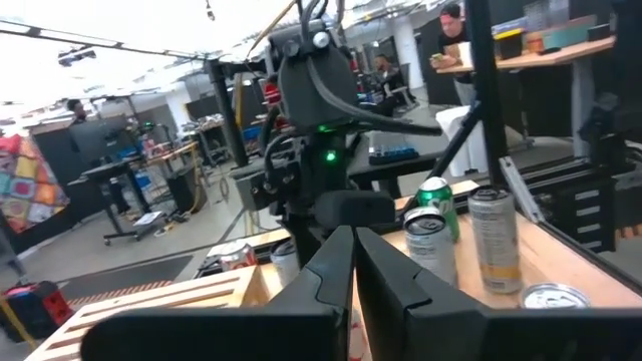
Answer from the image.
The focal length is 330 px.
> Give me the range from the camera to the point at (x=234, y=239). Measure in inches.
roughly 124.9 inches
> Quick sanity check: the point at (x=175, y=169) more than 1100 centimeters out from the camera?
no
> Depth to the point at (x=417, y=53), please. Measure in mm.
roughly 4701 millimeters
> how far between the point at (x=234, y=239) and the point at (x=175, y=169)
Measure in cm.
roughly 199.3 centimeters
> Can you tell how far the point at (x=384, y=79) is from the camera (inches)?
roughly 182.0 inches
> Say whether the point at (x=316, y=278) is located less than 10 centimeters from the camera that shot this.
yes
